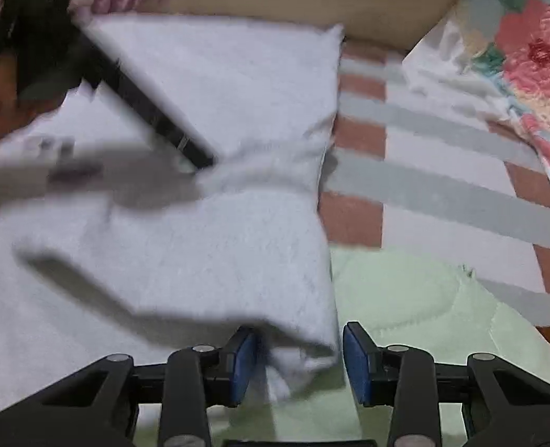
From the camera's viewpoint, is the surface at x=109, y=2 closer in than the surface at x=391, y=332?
nope

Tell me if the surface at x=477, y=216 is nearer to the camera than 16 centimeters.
nope

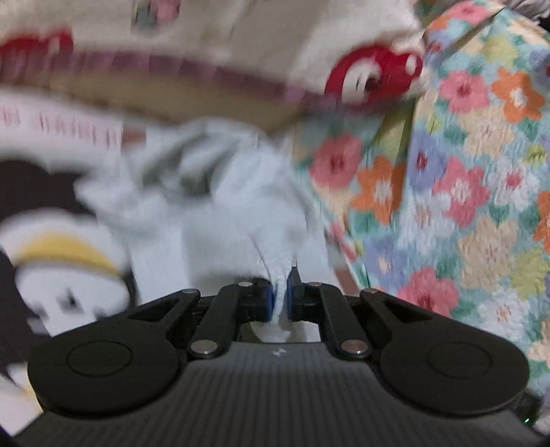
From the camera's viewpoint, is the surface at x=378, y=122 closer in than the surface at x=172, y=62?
nope

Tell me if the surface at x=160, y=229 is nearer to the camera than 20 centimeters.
nope

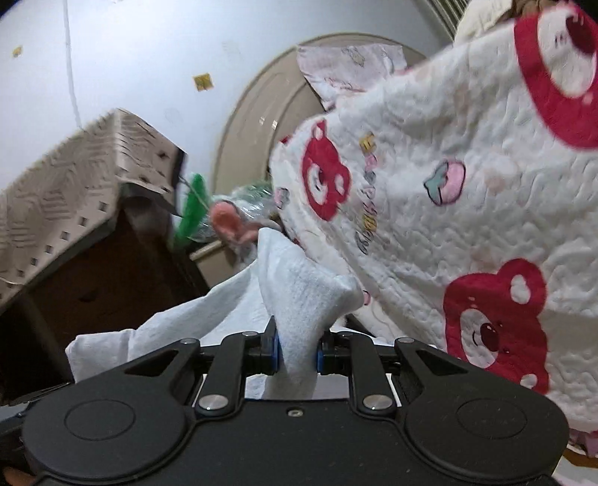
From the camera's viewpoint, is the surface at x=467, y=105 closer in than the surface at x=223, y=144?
yep

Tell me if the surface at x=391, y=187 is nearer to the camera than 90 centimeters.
yep

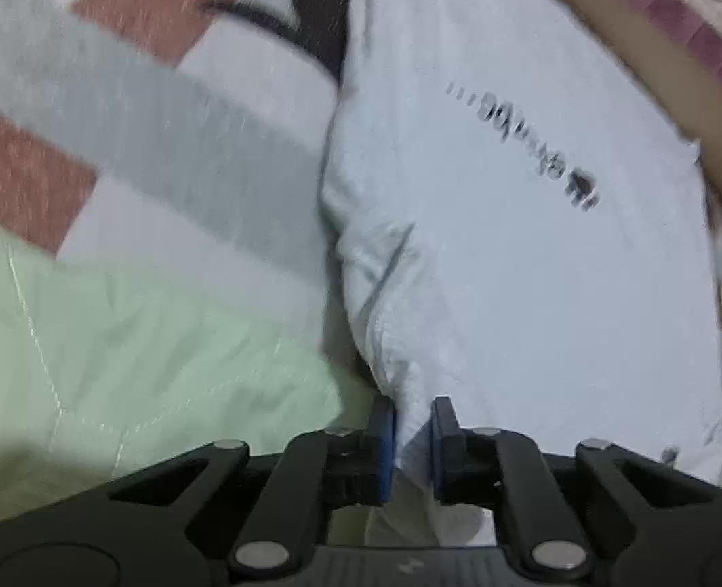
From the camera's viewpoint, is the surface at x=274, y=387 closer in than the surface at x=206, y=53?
yep

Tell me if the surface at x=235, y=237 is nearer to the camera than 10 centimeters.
nope

